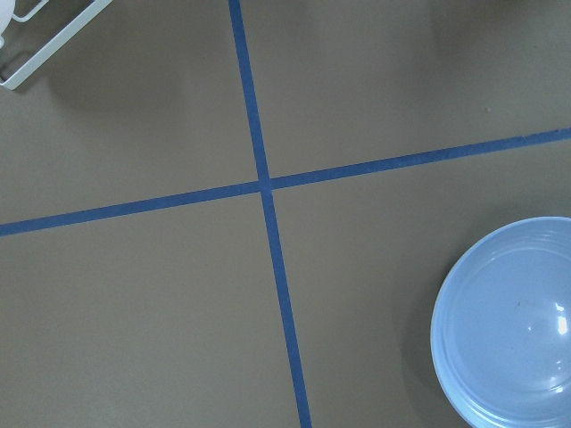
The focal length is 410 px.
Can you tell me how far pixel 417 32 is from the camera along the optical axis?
367mm

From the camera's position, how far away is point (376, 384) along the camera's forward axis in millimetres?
374

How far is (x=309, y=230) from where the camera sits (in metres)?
0.368

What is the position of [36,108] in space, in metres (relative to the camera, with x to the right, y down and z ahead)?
(-0.218, -0.095, 0.361)

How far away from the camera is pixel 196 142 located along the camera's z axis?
365 millimetres

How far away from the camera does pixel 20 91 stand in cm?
36.1

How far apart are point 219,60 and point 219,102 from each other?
3.7 cm

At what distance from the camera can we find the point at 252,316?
36.9cm

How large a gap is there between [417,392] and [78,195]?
0.350m

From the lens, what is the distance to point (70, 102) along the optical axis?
0.362 metres

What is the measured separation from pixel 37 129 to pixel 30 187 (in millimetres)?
51

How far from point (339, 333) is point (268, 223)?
117 millimetres

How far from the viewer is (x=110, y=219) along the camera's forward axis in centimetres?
36.4

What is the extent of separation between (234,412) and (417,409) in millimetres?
165

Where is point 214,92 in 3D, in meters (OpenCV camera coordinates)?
(-0.063, -0.109, 0.364)

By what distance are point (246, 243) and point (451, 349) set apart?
20.3 centimetres

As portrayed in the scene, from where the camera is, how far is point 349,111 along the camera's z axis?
36.7 cm

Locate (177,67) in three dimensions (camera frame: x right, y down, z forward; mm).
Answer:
(-94, -131, 363)
